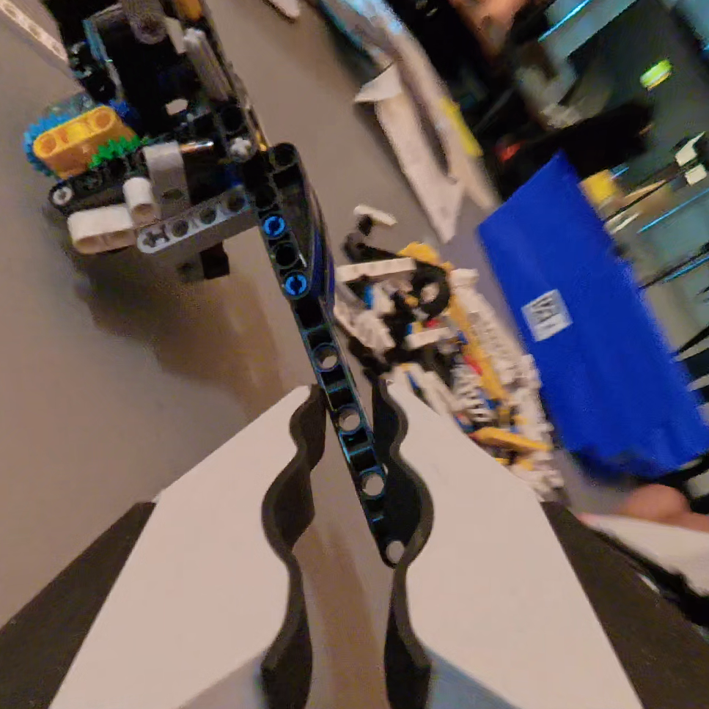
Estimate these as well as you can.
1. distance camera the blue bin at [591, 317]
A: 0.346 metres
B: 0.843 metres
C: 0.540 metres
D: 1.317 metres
C
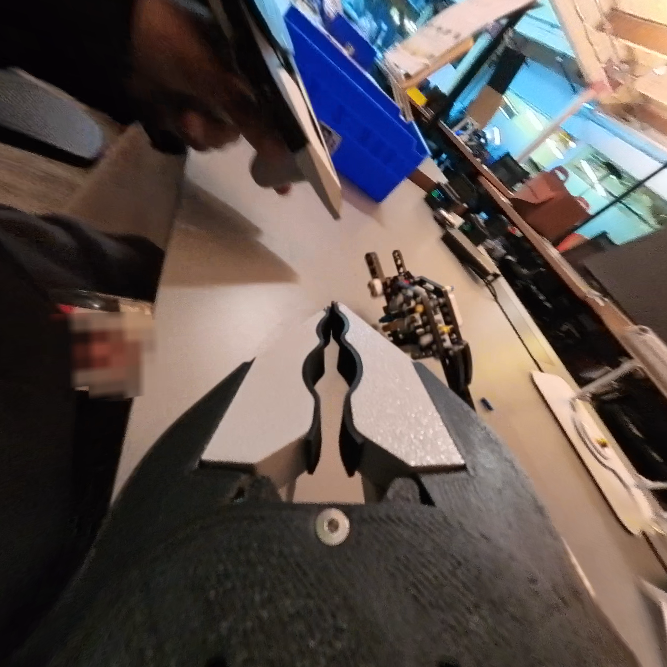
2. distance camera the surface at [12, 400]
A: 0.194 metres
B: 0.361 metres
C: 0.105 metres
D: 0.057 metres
C
